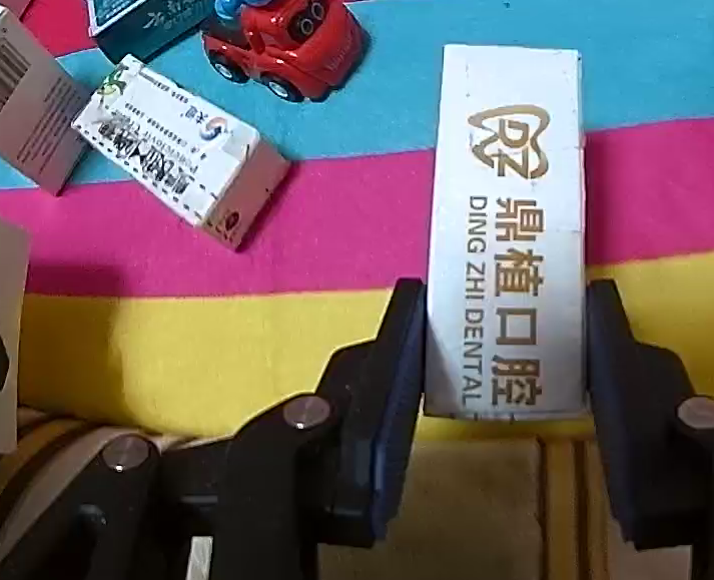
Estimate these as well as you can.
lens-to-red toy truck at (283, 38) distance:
174 mm
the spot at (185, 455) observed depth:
90 mm
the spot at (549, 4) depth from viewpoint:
182 mm
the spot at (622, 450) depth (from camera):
78 mm
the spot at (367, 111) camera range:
190 mm
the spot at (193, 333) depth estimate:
186 mm
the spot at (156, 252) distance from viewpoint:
198 mm
